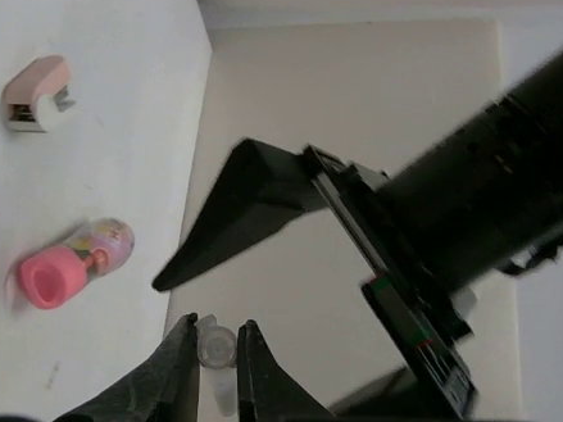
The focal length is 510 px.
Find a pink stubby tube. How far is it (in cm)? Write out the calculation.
Pixel: (57, 273)
Edges: (65, 240), (89, 281)
Apparent span = sqrt((89 - 65)^2 + (281 - 240)^2) = 48 px
True span: about 3.8 cm
Depth = focal length * true span / apparent span = 510 * 3.8 / 48 = 40.4 cm
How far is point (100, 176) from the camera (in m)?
0.495
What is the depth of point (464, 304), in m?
0.220
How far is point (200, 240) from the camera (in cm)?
21.8
